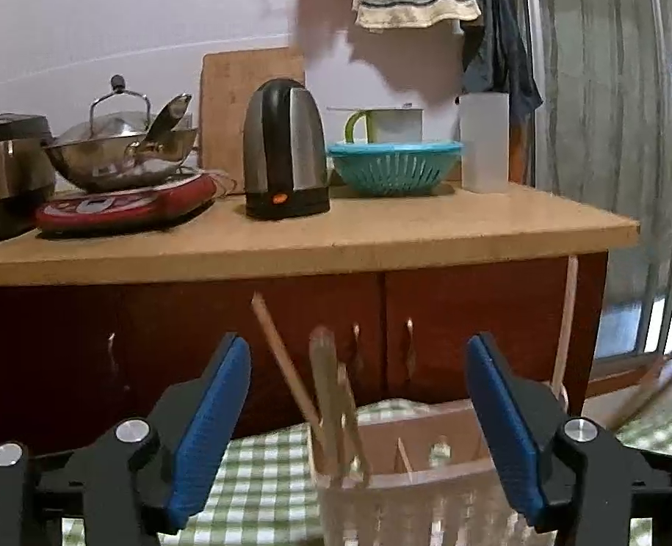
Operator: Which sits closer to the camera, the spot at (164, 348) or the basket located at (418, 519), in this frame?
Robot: The basket located at (418, 519).
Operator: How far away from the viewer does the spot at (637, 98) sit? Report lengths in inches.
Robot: About 52.7 in.
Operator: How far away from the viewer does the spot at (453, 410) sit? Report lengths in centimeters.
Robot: About 30.2 cm.
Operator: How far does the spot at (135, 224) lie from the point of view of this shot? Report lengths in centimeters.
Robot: About 68.8 cm.
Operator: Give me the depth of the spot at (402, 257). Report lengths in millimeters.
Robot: About 586 mm.
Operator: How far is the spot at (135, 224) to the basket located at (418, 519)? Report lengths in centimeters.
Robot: About 62.2 cm.
